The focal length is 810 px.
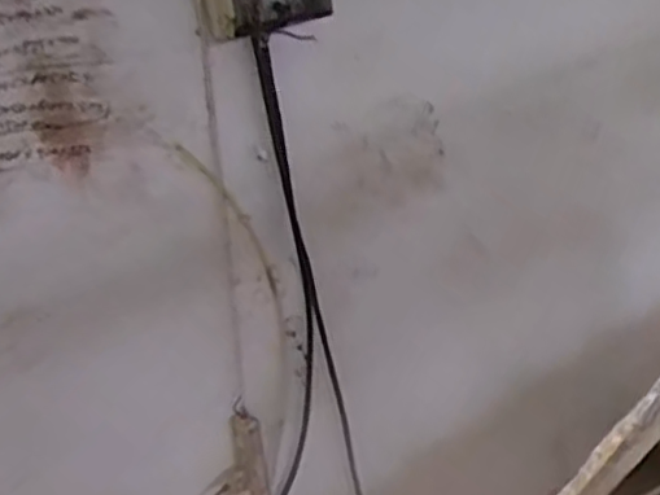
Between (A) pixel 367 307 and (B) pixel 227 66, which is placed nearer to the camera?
(B) pixel 227 66

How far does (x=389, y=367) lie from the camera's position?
5.647 ft

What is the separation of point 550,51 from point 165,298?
106.3 cm

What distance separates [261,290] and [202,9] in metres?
0.501

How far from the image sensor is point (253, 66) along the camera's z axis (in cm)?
141.0

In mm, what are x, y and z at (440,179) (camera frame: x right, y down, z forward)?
(234, -145, 1710)

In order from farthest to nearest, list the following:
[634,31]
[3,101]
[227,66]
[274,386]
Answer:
[634,31], [274,386], [227,66], [3,101]

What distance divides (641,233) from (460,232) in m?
0.562

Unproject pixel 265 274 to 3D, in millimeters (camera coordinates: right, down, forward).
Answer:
(-118, 48, 1493)

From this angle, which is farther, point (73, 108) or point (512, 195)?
point (512, 195)

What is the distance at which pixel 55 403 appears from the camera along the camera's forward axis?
136.7cm

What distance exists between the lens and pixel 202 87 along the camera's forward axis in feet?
4.566

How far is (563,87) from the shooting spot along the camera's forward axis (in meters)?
1.896

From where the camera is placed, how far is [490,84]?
177.3 centimetres

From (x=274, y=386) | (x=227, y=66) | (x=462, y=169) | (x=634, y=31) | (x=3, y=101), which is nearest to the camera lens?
(x=3, y=101)

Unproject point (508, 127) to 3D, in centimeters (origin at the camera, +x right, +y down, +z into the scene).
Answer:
(40.7, -27.3, 181.8)

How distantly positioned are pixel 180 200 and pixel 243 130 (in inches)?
6.38

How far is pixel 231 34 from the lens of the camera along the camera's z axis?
1.356 meters

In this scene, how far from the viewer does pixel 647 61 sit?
6.521 feet

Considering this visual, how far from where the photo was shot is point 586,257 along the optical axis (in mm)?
1964

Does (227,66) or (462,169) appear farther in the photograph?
(462,169)

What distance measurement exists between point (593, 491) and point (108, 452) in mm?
903

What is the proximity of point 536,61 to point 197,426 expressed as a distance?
1092mm
